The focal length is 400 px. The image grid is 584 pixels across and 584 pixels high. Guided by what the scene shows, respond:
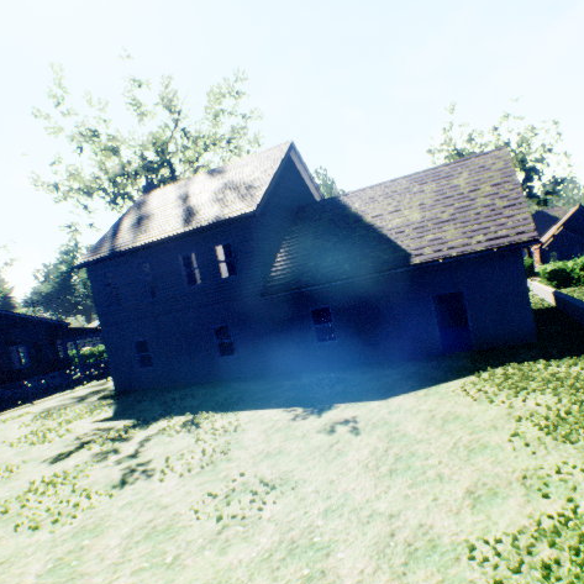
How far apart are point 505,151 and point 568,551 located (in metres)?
17.0

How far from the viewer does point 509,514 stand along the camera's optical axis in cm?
442

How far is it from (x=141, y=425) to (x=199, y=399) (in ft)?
8.36

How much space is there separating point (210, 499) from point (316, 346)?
9928mm

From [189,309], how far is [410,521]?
51.7 feet

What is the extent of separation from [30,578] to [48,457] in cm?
693

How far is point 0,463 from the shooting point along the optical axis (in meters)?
12.2

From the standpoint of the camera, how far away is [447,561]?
12.9 ft

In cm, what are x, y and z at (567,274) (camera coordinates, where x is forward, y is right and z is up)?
(2728, 2023, 127)

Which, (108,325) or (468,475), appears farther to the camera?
(108,325)

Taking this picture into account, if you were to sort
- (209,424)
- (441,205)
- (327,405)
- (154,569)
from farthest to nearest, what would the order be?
1. (441,205)
2. (209,424)
3. (327,405)
4. (154,569)

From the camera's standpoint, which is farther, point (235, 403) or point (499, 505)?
point (235, 403)

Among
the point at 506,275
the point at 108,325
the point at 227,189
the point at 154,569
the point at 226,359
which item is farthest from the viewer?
the point at 108,325

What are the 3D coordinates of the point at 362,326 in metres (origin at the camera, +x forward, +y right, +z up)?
(15.28, 2.80, -1.38)

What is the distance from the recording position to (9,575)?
5.79m

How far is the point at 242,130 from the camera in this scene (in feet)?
113

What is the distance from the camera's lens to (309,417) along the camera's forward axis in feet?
32.7

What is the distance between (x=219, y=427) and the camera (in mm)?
10858

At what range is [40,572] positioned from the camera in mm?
5693

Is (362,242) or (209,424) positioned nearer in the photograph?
(209,424)

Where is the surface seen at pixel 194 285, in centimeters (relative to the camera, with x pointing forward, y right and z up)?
(1878, -441, 24)

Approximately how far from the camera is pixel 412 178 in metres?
18.6

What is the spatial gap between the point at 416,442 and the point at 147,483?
5399mm
